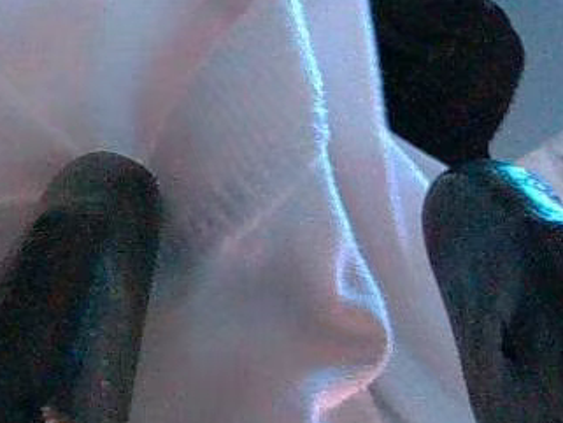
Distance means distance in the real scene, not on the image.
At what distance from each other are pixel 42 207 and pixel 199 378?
0.110ft

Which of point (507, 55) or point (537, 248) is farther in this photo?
point (507, 55)

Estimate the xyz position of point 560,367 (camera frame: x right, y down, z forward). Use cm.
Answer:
(2.5, 1.4, 6.7)

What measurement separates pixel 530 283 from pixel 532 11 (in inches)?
11.14

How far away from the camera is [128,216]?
0.084 meters

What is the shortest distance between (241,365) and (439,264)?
0.031m

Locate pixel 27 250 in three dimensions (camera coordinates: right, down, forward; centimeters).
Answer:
(-2.6, 0.4, 7.2)

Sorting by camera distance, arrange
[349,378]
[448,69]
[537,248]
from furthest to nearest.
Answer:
[448,69]
[349,378]
[537,248]

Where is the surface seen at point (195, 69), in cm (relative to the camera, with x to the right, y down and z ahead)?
(-1.3, -2.1, 10.4)

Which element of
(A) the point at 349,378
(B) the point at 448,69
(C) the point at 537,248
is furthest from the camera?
(B) the point at 448,69

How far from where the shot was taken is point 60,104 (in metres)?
0.100

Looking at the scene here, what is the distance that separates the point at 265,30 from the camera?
9.1 centimetres

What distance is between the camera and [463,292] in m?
0.094

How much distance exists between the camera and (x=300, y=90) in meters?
0.091

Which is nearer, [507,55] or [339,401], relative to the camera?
[339,401]

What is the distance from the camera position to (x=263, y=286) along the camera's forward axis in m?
0.098

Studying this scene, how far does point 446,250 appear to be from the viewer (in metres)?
0.100

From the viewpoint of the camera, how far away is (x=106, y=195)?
8.3 cm

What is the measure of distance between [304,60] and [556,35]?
0.276 m

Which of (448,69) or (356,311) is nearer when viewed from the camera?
(356,311)

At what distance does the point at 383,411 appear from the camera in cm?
12.1

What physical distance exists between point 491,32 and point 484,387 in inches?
8.02
